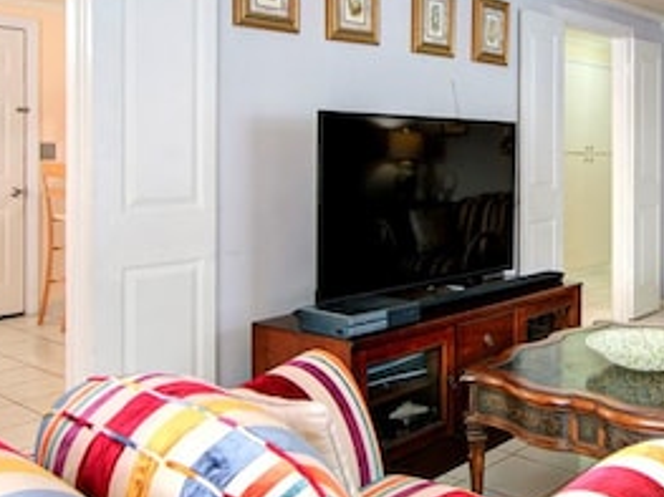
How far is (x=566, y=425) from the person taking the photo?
7.76 feet

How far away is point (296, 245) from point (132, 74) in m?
0.97

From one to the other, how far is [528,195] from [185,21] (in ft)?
7.43

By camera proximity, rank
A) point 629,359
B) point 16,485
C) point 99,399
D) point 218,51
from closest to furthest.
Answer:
point 16,485 < point 99,399 < point 629,359 < point 218,51

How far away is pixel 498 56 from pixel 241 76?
64.6 inches

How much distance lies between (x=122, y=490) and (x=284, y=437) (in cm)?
20

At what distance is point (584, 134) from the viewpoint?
6894 millimetres

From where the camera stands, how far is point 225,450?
99cm

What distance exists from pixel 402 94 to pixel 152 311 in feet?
4.96

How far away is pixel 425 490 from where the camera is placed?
5.89ft

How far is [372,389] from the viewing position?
293 cm

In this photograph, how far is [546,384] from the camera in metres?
2.46

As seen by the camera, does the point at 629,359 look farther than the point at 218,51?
No

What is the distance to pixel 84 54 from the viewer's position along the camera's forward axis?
2.71 meters

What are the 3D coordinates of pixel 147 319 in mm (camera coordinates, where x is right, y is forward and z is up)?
(-600, 2957, -222)

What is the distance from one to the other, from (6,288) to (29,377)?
1.74m

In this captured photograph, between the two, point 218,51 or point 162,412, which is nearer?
point 162,412

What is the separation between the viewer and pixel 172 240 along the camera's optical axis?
2.98m

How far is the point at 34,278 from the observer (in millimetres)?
6324

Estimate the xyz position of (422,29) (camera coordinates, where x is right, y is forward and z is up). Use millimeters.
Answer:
(438, 3755, 1061)

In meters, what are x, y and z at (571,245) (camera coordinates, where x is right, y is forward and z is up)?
(2.12, 6.87, 0.01)

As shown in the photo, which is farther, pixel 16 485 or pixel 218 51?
pixel 218 51

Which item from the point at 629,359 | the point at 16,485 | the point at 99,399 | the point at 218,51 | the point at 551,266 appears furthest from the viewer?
the point at 551,266
